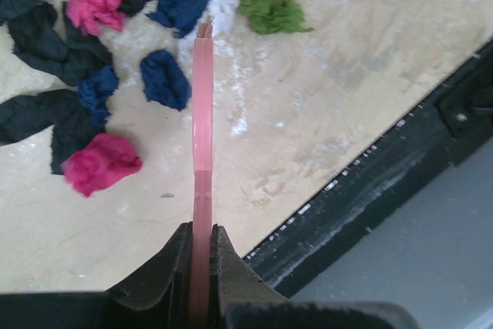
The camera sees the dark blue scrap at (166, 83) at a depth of 289mm.
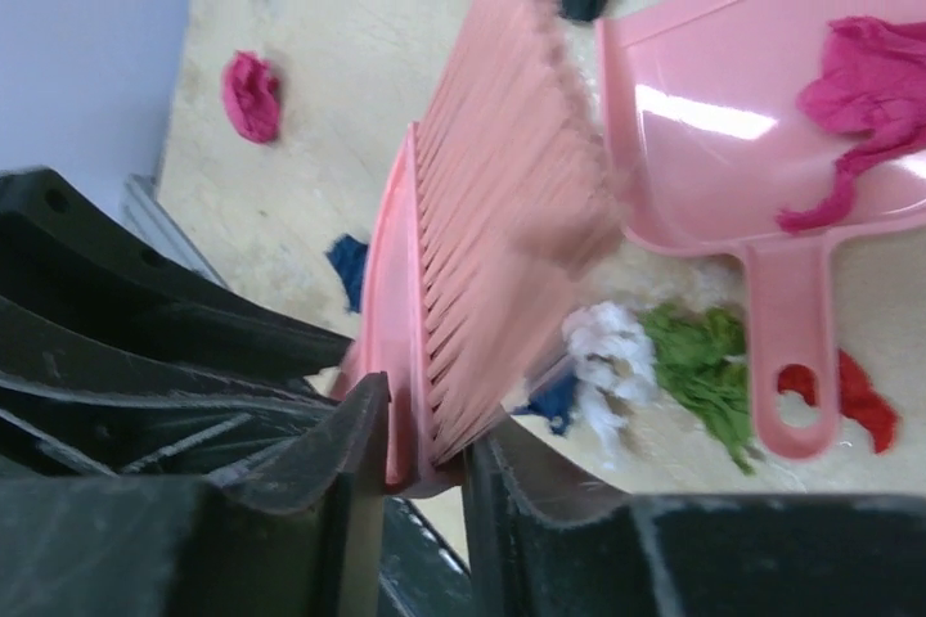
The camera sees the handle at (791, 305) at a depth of 205mm.
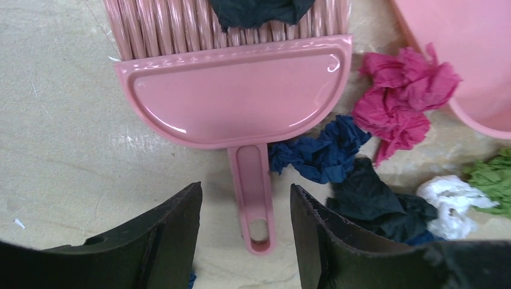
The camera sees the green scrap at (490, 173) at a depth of 151mm.
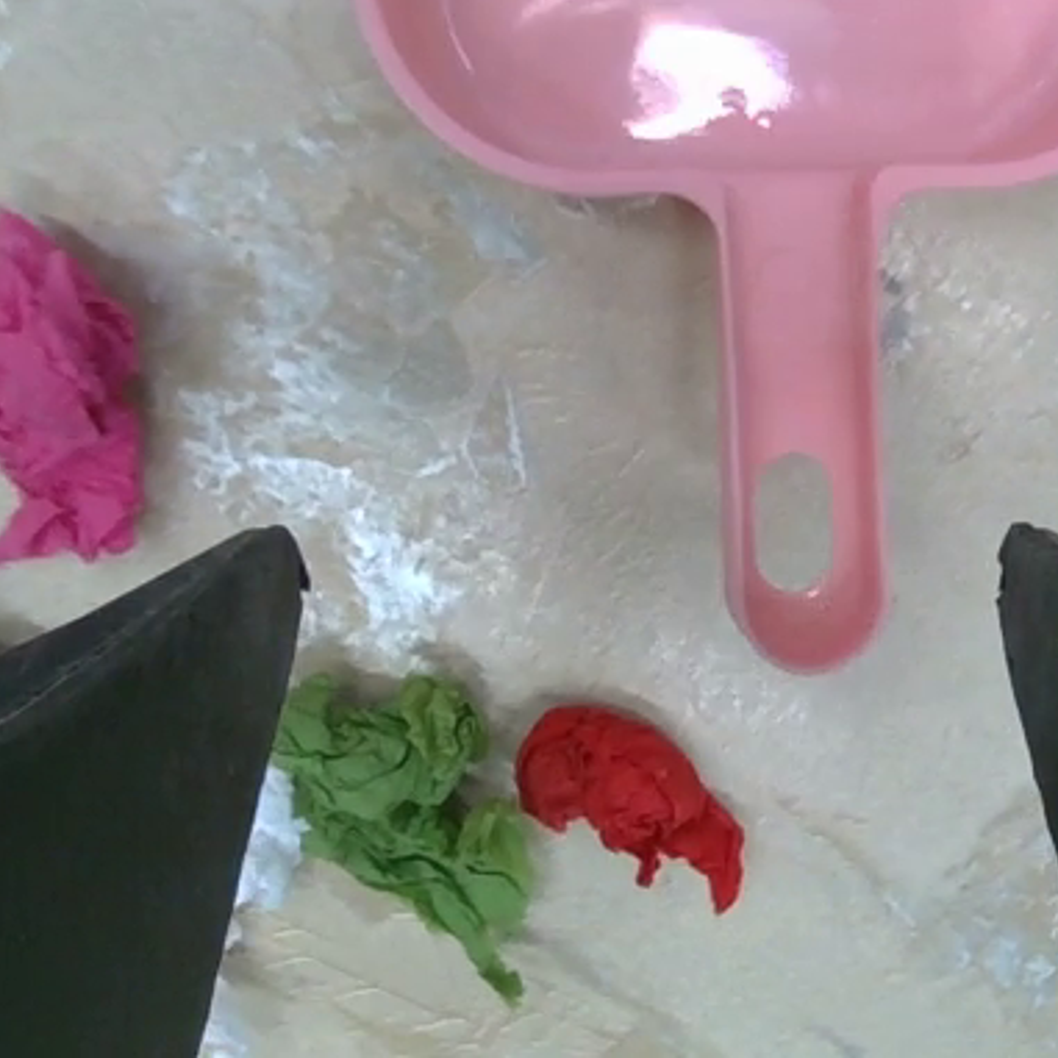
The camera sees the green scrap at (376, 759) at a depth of 229mm.
